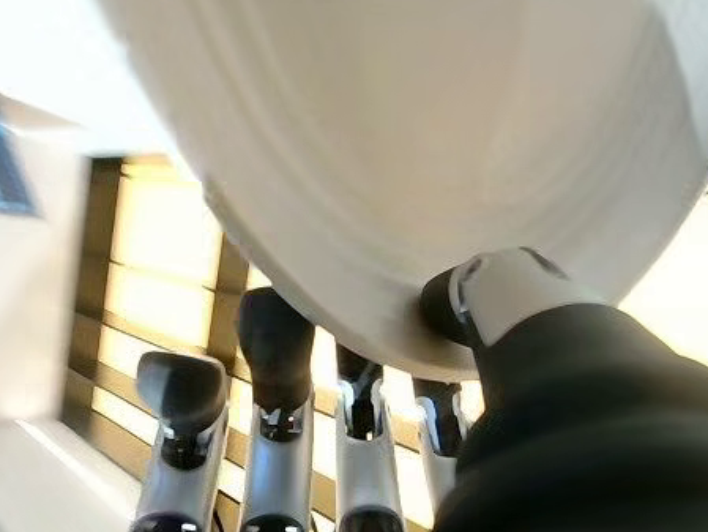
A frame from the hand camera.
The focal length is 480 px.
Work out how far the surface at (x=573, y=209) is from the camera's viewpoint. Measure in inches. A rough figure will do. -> 6 inches.
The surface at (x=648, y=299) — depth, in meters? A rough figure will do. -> 0.60 meters.
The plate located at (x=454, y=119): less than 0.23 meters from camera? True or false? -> True.
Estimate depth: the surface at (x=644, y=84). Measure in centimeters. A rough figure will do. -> 17 centimeters.
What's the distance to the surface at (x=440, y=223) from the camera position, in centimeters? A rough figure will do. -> 14 centimeters.
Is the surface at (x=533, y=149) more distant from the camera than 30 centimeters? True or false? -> False.
